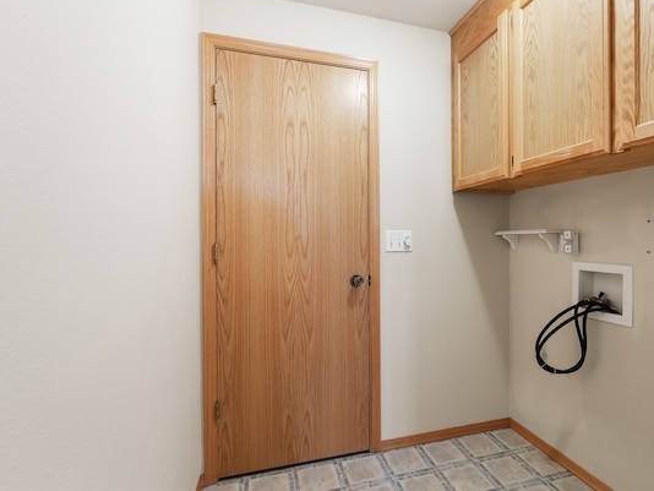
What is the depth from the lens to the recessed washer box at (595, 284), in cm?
168.2
